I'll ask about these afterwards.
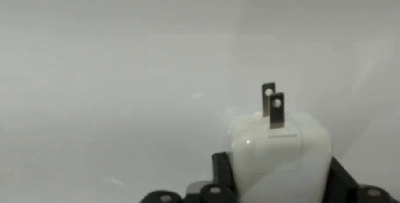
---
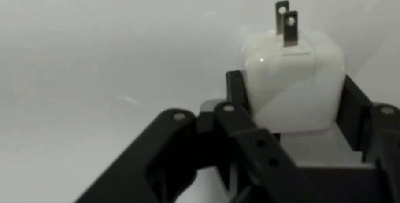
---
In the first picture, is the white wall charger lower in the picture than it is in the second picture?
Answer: yes
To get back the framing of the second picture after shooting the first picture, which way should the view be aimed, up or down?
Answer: down
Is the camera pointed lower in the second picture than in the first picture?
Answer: yes
